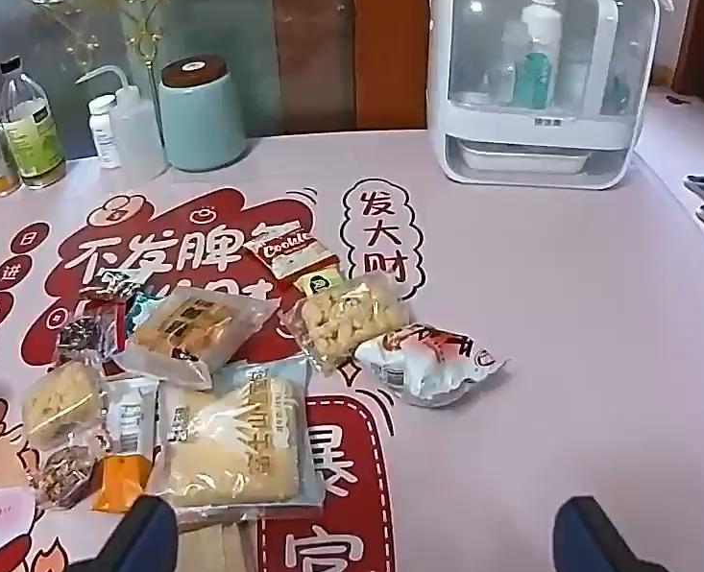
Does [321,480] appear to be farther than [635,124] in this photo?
No

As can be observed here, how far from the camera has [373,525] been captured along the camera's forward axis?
0.39 m

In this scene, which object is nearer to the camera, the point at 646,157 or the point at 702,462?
the point at 702,462

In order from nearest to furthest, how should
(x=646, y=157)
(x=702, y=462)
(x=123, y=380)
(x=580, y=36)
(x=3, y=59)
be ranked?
(x=702, y=462)
(x=123, y=380)
(x=580, y=36)
(x=3, y=59)
(x=646, y=157)

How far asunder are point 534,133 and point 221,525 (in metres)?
0.52

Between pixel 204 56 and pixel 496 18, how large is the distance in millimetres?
380

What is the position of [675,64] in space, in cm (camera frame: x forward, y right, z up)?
(284.6, 183.6, 132.1)

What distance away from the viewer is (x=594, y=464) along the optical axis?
41.3cm

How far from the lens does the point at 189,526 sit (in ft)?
1.23

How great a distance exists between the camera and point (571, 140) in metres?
0.63

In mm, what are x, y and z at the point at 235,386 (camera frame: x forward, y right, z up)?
(467, -95, -81)

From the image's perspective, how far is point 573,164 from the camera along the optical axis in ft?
2.20

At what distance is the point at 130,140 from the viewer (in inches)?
28.24

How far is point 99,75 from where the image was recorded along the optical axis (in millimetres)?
778

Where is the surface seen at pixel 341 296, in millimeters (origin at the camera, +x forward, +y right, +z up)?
(506, -9, -9)

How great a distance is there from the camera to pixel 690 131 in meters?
2.52

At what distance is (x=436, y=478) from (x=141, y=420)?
9.28 inches

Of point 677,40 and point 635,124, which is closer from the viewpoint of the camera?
point 635,124

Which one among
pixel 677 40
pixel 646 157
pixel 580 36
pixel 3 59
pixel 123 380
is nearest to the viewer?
pixel 123 380

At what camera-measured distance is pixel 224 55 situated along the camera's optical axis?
78.4cm

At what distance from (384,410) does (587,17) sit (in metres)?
0.48

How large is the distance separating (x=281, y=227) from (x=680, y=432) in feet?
1.45

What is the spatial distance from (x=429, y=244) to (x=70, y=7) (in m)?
0.61
